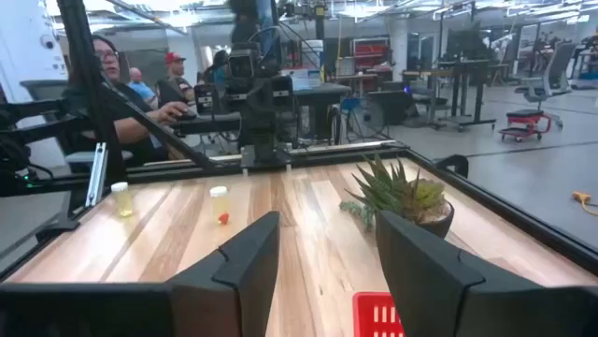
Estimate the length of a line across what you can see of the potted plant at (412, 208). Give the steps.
Physical size ≈ 12.7 cm
Endpoints: (358, 184), (450, 225)
Size in pixels = √((450 - 358)² + (225 - 184)²) = 101 px
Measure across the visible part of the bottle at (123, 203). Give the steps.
Physical size ≈ 6.5 cm
Endpoints: (118, 183), (127, 215)
Size in pixels = √((127 - 118)² + (215 - 183)²) = 33 px
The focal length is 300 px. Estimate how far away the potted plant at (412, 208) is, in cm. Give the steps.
Distance from the camera = focal length · physical size / size in pixels = 300 · 12.7 / 101 = 37.7 cm
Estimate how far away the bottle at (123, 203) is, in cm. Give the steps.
Distance from the camera = focal length · physical size / size in pixels = 300 · 6.5 / 33 = 59.1 cm
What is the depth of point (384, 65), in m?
4.11
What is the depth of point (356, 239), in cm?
45.5
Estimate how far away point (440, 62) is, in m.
4.11
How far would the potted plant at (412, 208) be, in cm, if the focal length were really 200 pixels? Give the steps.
Distance from the camera = focal length · physical size / size in pixels = 200 · 12.7 / 101 = 25.1 cm
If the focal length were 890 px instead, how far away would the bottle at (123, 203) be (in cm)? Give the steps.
Distance from the camera = focal length · physical size / size in pixels = 890 · 6.5 / 33 = 175.3 cm
